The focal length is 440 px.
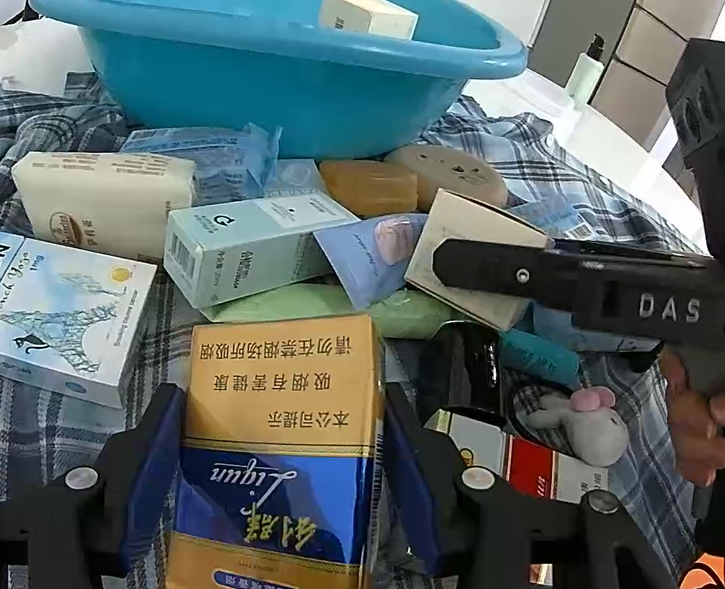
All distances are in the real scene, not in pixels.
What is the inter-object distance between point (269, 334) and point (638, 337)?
0.108 m

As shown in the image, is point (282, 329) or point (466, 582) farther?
point (282, 329)

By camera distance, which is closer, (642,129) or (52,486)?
(52,486)

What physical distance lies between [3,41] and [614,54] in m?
1.906

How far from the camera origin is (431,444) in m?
0.096

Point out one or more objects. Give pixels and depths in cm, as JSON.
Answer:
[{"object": "pale green carton", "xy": [254, 244], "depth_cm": 15.6}, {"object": "blue basin", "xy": [279, 78], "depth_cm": 18.4}, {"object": "RAISON box", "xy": [41, 316], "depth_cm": 13.1}, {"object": "cream box", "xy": [367, 12], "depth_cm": 28.6}, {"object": "cream soap pack", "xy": [104, 205], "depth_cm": 14.8}]

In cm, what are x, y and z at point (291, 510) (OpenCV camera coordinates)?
(-1.5, 5.2, 9.6)

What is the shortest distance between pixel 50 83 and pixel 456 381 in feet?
1.238

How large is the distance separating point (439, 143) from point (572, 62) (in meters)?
1.760

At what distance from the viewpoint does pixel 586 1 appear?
54.96 inches

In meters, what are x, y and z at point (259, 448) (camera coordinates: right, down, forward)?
(-0.024, 0.038, 0.103)

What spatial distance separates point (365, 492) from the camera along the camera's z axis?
95 mm

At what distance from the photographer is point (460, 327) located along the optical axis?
0.183m

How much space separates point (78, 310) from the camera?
13.9cm

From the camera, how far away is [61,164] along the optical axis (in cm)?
13.6

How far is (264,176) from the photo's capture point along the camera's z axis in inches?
7.36

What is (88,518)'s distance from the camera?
0.208ft

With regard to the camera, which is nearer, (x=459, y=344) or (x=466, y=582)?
(x=466, y=582)
